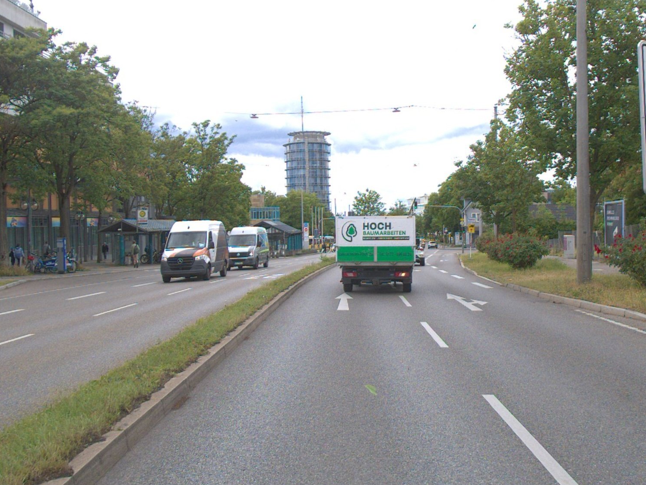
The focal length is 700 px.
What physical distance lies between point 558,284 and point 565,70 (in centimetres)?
607

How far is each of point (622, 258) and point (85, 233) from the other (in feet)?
176

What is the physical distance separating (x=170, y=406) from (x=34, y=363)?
409cm

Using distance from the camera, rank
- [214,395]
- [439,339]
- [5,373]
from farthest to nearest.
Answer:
[439,339]
[5,373]
[214,395]

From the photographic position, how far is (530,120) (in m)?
20.4

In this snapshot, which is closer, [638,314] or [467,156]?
[638,314]

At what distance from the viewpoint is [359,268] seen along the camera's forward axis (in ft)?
62.6

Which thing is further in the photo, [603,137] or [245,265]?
[245,265]

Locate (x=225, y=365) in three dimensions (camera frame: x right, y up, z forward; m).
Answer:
(-1.19, -1.42, 8.57)

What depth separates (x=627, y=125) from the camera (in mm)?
19532

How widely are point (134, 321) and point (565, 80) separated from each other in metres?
14.3

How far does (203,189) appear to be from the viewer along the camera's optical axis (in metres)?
73.9

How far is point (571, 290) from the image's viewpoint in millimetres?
17622

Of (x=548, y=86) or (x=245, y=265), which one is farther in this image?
(x=245, y=265)

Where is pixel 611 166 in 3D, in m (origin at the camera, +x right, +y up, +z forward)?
(8.44, 2.13, 20.05)

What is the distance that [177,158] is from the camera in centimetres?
8029

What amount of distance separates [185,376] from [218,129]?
69751 millimetres

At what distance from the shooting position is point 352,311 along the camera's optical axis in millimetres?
14989

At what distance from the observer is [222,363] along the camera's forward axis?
28.2 feet

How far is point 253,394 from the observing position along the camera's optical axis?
278 inches

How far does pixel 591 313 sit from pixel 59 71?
30534 mm

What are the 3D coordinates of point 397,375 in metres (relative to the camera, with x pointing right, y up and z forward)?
(0.84, -1.41, 7.77)

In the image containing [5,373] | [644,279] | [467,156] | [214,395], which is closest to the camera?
[214,395]
